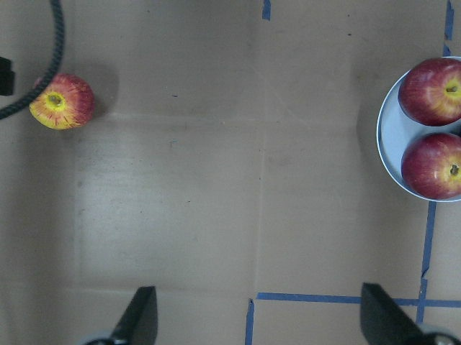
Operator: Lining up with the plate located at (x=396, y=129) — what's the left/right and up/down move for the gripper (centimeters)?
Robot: Right by 19.9 centimetres and up by 8.6 centimetres.
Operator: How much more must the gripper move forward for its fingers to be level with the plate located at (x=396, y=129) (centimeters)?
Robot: 28.6 centimetres.
